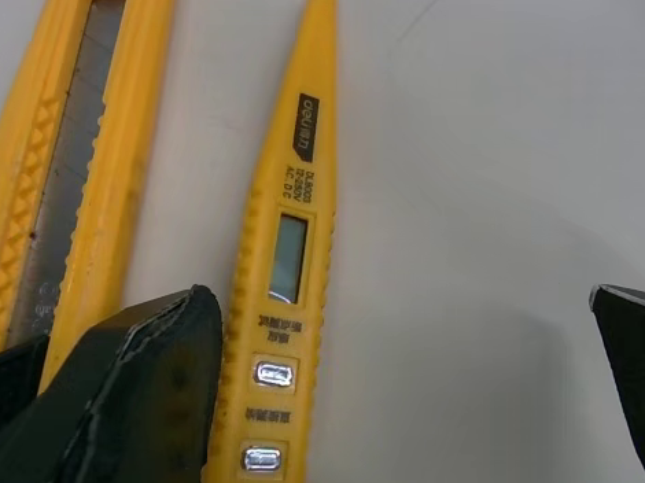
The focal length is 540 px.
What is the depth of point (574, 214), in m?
0.12
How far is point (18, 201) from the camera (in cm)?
10.8
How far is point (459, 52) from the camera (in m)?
0.13
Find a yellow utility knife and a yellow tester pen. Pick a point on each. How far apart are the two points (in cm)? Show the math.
Yellow utility knife: at (59, 159), depth ≈ 11.6 cm
Yellow tester pen: at (282, 249), depth ≈ 10.6 cm
Difference in the image plane ≈ 5.4 cm
Depth difference = 11.6 - 10.6 = 1.0 cm
Distance = √(difference in the image plane² + depth difference²) = √(5.4² + 1.0²) = 5.5 cm
